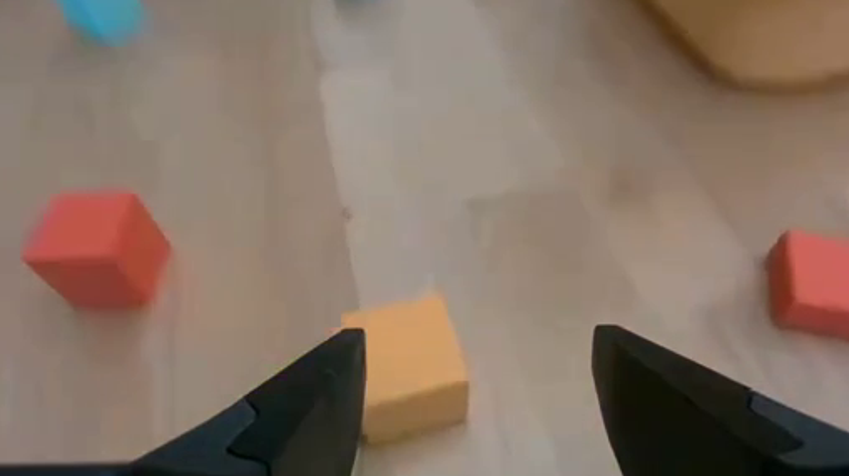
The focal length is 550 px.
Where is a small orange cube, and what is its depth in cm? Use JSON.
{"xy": [408, 386], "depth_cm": 14.1}
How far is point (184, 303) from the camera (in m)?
0.193
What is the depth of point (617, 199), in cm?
21.3
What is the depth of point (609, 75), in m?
0.260
